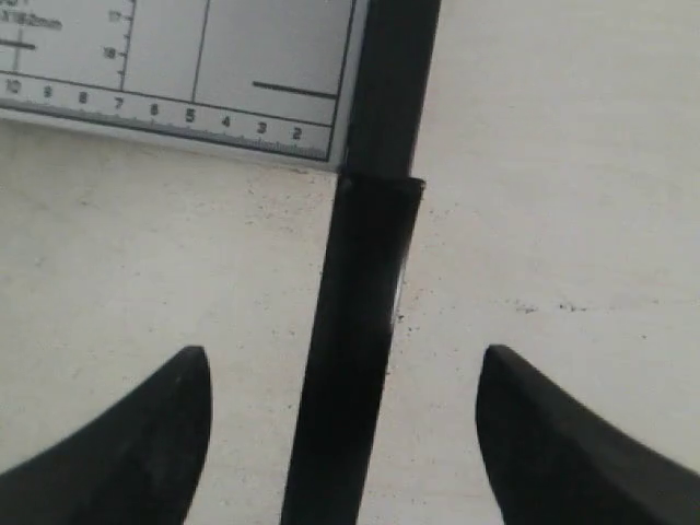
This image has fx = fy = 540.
wrist frame vert delta from the gripper's centerline to the handle at pixel (356, 362) ... Up by 0.6 inches
measured depth of the handle at pixel (356, 362) ... 4.0 inches
